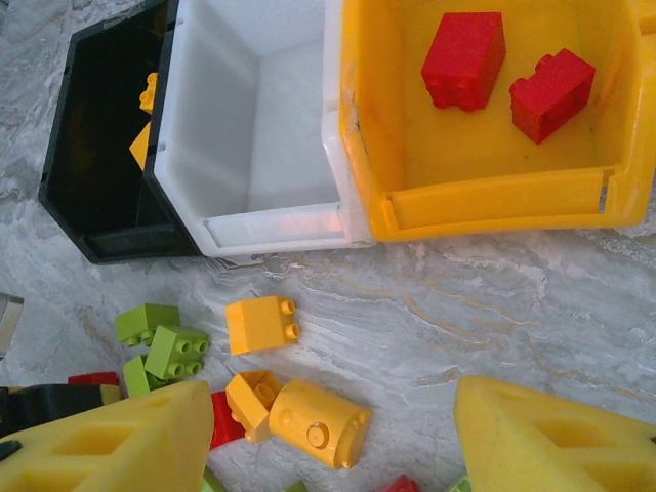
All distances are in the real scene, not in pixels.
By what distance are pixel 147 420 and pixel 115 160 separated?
12.65 inches

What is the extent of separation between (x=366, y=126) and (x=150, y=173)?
135mm

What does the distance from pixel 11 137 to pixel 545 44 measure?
588 millimetres

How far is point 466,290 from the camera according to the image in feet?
0.722

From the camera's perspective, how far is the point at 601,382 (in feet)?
0.605

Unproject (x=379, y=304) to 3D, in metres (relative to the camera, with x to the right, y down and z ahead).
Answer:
(0.030, 0.035, 0.240)

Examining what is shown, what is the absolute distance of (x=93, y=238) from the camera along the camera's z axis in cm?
30.4

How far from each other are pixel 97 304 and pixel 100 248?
7.5cm

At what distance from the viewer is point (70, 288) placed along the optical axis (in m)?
0.378

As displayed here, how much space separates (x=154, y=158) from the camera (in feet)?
0.784

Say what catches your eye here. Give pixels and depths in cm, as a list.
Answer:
- black bin (103, 241): 30.3 cm
- white bin (277, 220): 23.3 cm
- orange bin (492, 200): 18.3 cm

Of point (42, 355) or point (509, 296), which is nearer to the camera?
point (509, 296)

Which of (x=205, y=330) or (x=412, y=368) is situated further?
(x=205, y=330)

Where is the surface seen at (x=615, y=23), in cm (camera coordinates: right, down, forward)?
(11.1, -8.7, 15.4)

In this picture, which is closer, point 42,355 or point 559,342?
point 559,342

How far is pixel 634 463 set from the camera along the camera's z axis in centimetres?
5.7

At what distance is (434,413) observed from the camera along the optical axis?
214mm

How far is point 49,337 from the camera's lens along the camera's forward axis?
376mm
